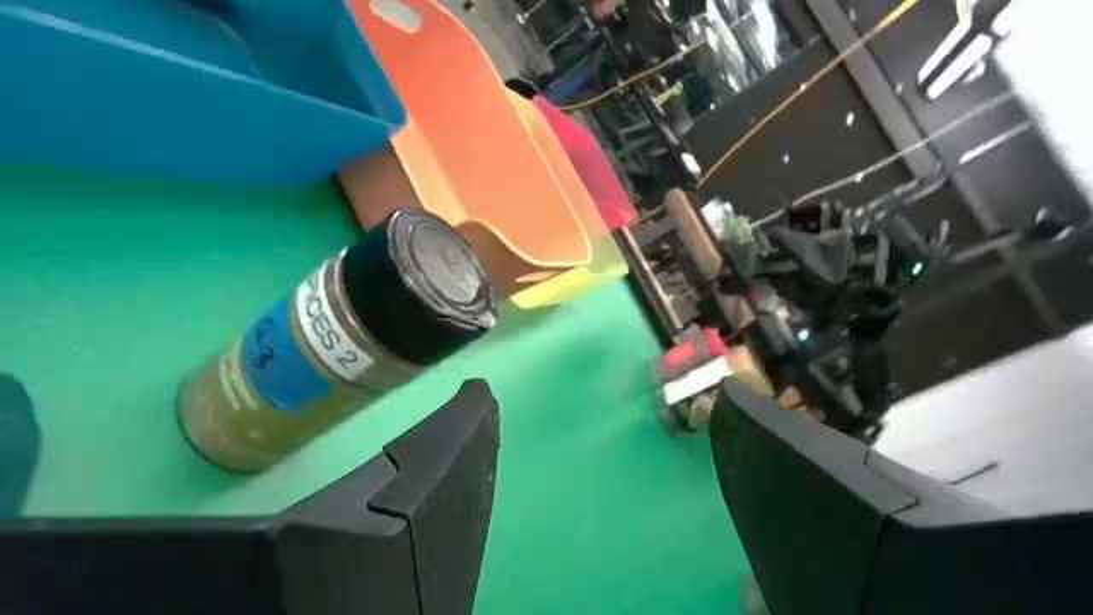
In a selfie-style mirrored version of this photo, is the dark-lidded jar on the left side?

no

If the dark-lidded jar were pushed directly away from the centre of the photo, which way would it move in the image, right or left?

left

